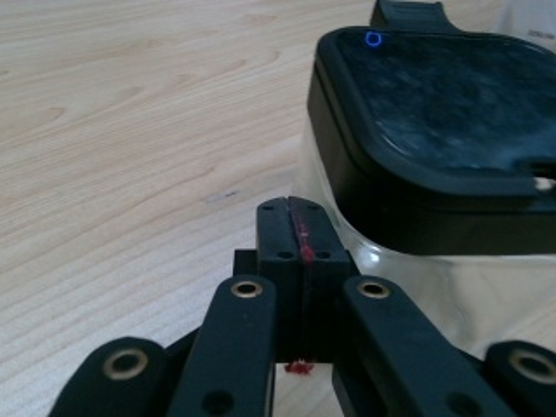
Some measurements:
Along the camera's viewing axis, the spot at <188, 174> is 7.5 in out.
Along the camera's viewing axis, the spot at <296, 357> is 3.3 in out.
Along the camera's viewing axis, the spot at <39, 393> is 4.5 in out.
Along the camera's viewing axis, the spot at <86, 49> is 10.7 in out.
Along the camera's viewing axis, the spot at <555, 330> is 6.1 in out.
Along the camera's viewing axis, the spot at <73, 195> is 6.8 in out.
